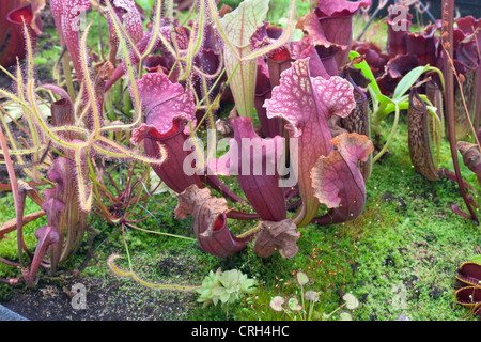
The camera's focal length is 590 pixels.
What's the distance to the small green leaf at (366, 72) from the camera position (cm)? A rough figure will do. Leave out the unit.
60

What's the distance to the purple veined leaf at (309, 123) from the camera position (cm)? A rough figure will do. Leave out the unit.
47

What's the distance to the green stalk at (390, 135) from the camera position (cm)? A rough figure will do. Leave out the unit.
58

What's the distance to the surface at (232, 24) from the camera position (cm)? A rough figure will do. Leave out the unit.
51

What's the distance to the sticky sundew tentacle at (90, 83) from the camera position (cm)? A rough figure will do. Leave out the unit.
42

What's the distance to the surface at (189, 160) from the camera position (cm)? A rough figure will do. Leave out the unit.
51

